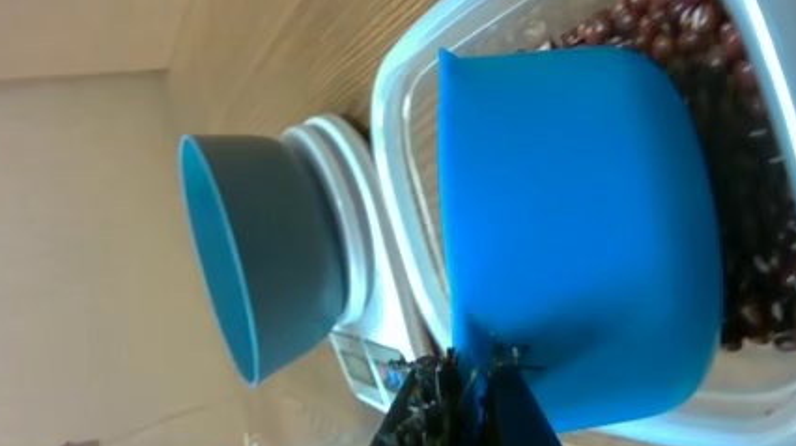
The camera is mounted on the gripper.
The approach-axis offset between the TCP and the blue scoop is 1.5 cm.
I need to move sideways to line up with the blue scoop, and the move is 0.9 cm to the right.
